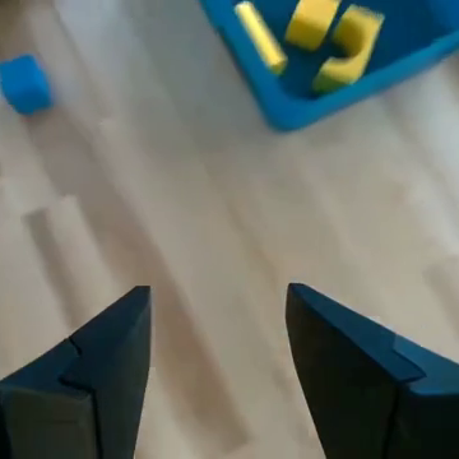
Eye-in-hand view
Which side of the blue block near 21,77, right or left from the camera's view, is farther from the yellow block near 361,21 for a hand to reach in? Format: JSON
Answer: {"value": "left"}
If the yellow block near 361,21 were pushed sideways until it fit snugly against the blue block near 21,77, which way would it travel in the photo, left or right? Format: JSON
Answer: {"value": "left"}
